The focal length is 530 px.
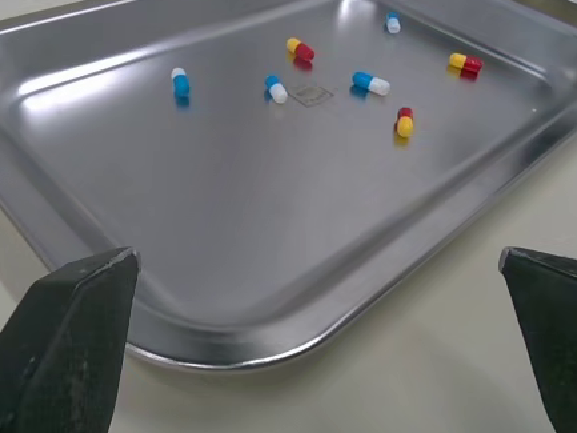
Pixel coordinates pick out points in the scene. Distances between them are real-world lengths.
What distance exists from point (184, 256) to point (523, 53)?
0.813ft

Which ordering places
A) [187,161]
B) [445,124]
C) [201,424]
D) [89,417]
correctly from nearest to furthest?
[89,417], [201,424], [187,161], [445,124]

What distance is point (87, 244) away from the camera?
0.150 metres

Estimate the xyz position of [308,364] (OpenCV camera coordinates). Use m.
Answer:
(0.006, 0.042, 0.151)

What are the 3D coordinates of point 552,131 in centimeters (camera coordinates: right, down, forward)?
(11.1, -3.6, 22.2)

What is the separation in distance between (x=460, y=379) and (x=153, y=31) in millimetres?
230

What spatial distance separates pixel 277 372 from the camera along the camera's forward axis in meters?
0.148

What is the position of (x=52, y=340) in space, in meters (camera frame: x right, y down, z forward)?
(-0.029, 0.015, 0.065)

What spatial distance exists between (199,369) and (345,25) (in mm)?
263

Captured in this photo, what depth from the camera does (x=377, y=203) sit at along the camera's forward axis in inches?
8.19

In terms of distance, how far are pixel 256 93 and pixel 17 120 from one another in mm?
108

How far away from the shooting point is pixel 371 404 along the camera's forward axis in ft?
0.477

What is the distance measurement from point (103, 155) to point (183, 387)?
0.110 metres

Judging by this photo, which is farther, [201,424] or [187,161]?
[187,161]

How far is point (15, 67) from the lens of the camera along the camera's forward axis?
0.772 ft

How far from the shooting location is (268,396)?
142 millimetres

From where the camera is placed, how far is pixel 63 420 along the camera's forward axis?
6.7cm

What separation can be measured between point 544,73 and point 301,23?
145 mm

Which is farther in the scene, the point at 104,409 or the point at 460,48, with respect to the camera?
the point at 460,48

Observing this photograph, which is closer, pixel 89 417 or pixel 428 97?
pixel 89 417

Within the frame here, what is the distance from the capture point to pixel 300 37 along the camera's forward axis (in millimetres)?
309

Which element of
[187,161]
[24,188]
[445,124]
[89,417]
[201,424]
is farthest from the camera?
[445,124]

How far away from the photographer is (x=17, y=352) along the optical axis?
0.063m
